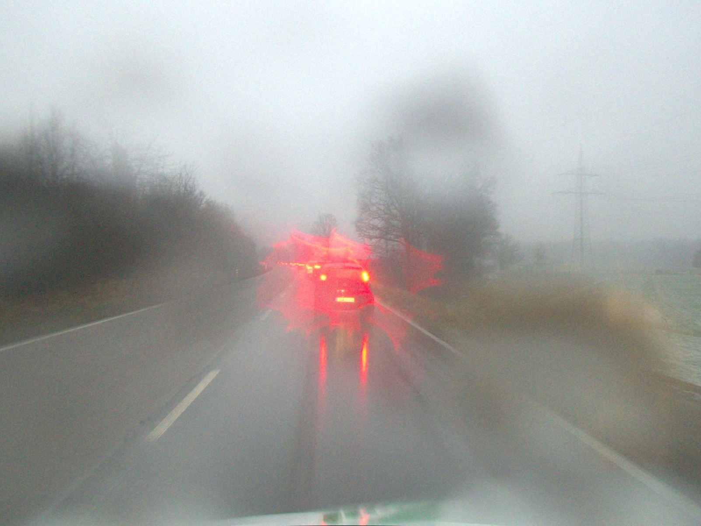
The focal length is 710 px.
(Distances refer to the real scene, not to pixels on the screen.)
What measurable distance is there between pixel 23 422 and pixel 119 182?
118 feet

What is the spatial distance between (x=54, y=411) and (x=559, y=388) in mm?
5752

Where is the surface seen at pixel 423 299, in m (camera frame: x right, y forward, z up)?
(2.78, 27.25, -1.34)

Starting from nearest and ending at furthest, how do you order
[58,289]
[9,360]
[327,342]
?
[9,360]
[327,342]
[58,289]

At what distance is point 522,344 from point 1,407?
968cm

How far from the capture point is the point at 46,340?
13.4 m

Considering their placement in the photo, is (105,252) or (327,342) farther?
(105,252)

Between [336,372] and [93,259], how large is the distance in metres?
16.8

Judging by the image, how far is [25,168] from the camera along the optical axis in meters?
28.0

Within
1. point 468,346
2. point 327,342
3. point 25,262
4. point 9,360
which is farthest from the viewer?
point 25,262

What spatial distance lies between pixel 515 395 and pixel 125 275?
27885mm

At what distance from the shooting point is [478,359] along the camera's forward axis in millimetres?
11565

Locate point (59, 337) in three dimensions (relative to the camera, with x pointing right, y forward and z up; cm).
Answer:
(-581, 1406, -142)

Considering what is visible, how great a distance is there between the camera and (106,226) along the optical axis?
115ft

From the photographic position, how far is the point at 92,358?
430 inches

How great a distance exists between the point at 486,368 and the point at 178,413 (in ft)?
16.1

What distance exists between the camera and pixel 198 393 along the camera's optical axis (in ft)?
26.7

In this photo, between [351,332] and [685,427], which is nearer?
[685,427]

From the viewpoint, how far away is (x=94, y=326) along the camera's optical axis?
1608 cm

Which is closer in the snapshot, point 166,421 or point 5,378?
point 166,421

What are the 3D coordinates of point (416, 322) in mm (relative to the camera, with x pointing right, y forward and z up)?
(1719, 18394, -1483)

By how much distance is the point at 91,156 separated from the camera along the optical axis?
3230 cm

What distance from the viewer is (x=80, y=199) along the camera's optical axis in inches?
1172
